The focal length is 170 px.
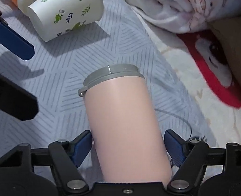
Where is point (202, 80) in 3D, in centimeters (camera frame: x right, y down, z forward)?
(14.1, -2.9, 27.7)

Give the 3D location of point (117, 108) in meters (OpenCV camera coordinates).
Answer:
(-0.002, 0.007, 0.123)

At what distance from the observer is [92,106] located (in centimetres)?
13.2

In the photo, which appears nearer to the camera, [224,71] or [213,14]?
[213,14]

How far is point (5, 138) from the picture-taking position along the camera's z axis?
5.94 inches

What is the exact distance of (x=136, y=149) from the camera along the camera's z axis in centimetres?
11.4

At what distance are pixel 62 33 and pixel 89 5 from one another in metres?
0.047

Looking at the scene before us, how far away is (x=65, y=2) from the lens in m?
0.170

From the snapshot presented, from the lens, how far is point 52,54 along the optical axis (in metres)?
0.200

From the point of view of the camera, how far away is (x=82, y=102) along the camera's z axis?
0.624 ft

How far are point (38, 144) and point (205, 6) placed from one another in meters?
0.290

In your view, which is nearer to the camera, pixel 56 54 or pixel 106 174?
pixel 106 174

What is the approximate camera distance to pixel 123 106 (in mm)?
124

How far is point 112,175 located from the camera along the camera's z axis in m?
0.113

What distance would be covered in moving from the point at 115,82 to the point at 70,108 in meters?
0.077

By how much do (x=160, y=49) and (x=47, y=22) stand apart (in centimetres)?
17.5

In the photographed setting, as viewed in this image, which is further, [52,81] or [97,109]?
[52,81]

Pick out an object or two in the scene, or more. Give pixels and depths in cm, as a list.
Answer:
- grey lid (113, 72): 13.2 cm
- white cup (68, 6): 17.3 cm
- pink cup (125, 126): 11.8 cm
